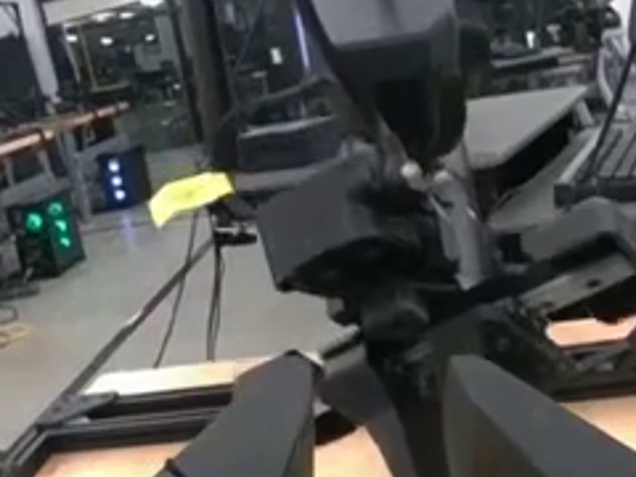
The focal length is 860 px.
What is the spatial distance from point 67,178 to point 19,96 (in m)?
0.564

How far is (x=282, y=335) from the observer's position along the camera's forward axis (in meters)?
3.156

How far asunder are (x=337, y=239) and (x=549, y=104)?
114.7cm

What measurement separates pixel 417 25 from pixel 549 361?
0.142 meters

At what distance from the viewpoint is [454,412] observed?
100 mm

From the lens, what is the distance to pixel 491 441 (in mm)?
87

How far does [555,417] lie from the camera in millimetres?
87

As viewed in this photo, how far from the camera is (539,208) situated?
1029mm

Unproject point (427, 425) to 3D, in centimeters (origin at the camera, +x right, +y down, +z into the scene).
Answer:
(4.2, 7.2, 32.9)

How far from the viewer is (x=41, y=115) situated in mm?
5212

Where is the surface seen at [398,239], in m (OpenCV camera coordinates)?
(0.030, 0.001, 0.320)

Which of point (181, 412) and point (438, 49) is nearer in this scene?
point (438, 49)

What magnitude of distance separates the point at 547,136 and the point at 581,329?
54.2 cm

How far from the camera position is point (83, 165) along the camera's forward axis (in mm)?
5452

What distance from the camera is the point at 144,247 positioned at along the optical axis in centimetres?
509.9

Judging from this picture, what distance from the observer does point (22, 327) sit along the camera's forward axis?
402.3 centimetres

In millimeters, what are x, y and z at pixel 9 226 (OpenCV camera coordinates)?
(-1704, -65, 4705)

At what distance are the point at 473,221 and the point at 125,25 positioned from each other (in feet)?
17.753

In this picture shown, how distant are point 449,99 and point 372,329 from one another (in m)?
0.101
